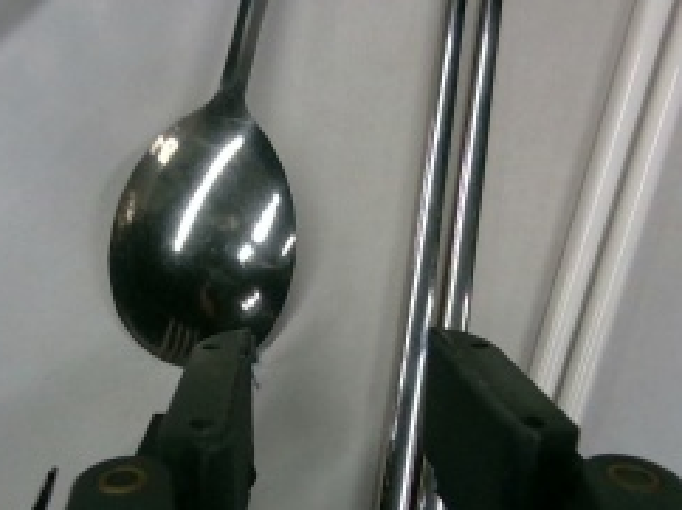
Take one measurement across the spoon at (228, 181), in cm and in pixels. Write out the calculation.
True span ~ 3.1 cm
Edges: (128, 181), (286, 181)
Span in pixels = 286 - 128 = 158 px
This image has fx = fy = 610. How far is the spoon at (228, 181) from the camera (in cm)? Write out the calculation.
Depth = focal length * true span / span in pixels = 610 * 3.1 / 158 = 12.0 cm
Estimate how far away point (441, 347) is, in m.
0.094
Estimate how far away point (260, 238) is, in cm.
12.3
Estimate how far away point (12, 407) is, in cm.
12.4
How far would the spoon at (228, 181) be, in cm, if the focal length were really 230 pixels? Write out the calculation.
Depth = focal length * true span / span in pixels = 230 * 3.1 / 158 = 4.5 cm
